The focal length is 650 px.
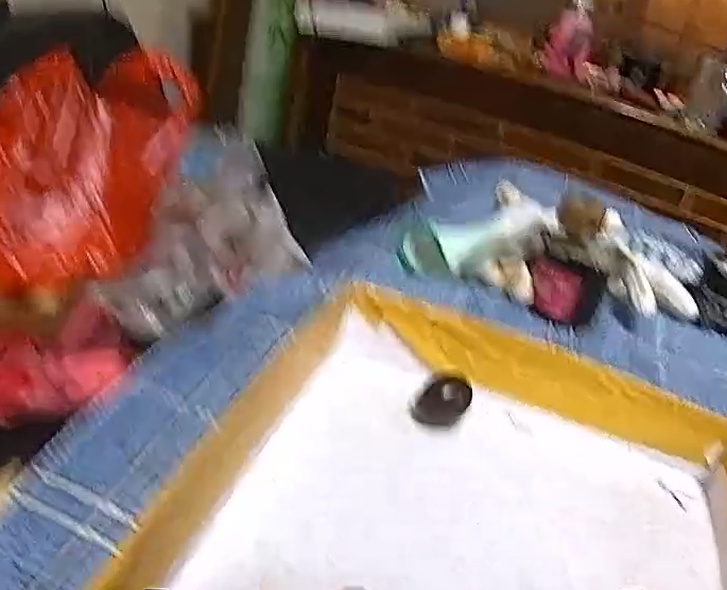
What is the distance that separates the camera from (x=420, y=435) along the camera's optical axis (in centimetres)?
30.3

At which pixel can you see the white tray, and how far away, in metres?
[484,496], 0.275 metres

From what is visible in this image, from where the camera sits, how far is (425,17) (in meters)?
1.363

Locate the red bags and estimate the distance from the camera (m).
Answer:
(59, 177), 0.748 m

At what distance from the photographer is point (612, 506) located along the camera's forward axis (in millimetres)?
287

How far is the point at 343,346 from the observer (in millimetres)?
343

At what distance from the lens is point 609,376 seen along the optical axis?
1.047ft

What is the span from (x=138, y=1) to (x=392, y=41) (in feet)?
2.326

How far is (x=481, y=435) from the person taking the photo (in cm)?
31.3

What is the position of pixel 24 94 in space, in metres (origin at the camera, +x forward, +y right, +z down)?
(0.750, -0.438, -0.281)

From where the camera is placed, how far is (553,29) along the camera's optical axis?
1.238 meters

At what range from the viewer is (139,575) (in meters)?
0.172

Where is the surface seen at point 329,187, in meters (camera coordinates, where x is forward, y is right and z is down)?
(1.258, -0.066, -0.210)

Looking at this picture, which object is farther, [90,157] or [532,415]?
[90,157]

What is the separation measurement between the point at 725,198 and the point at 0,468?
1.294 metres

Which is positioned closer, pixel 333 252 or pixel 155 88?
pixel 333 252

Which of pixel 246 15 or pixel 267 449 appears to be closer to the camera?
pixel 267 449

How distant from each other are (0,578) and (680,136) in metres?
1.282

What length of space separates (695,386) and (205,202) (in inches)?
33.05
